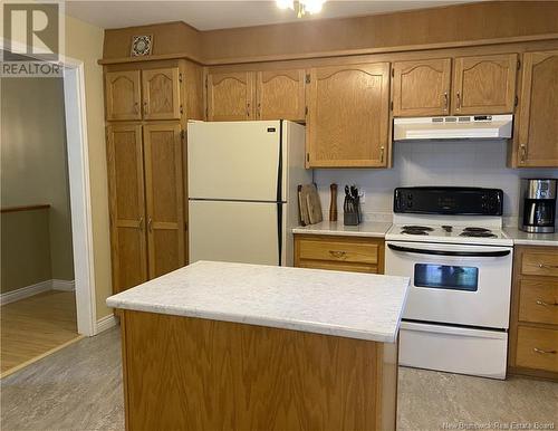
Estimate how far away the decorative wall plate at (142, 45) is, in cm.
336.1
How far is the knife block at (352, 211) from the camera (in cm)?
336.7
